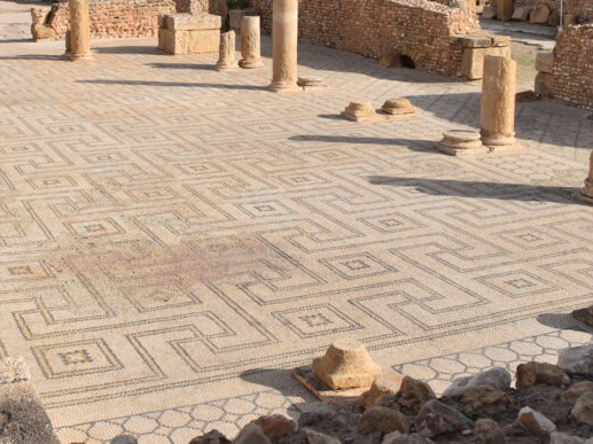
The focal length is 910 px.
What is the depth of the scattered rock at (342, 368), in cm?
505.9
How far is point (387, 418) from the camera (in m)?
3.912
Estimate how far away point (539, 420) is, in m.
3.545
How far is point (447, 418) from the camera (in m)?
3.707
